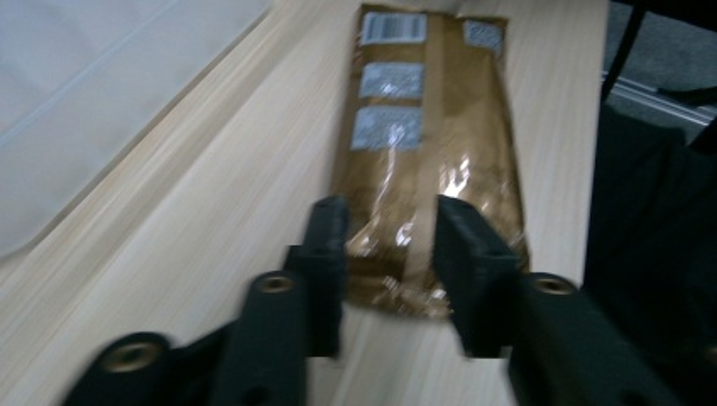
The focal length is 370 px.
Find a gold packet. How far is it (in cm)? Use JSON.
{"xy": [426, 131], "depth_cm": 16.2}
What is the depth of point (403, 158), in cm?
15.6
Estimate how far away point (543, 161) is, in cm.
19.8
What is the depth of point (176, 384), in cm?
5.8
